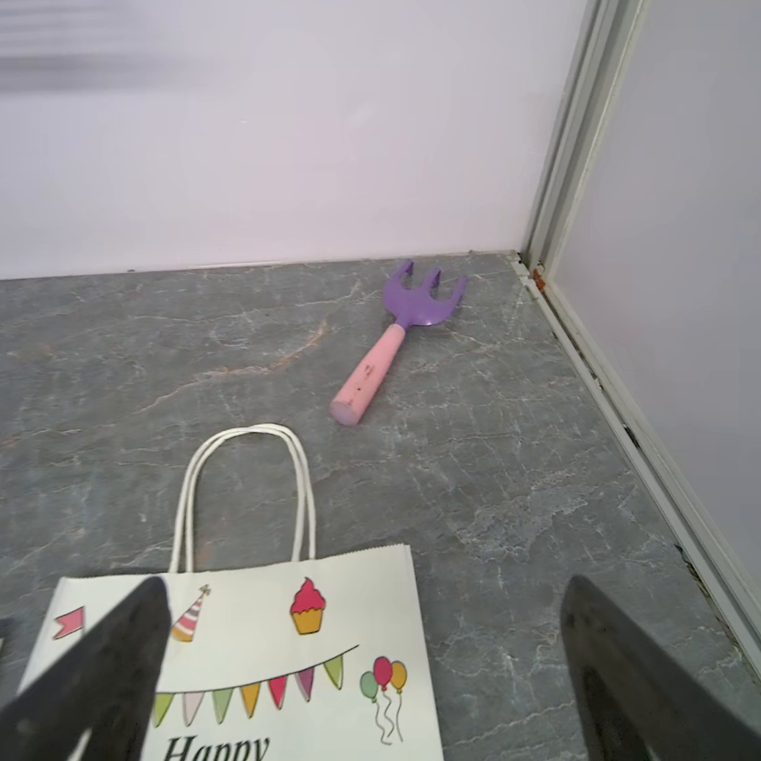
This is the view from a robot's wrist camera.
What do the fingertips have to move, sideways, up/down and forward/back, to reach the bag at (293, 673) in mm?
37 mm to the left, then 159 mm down, then 77 mm forward
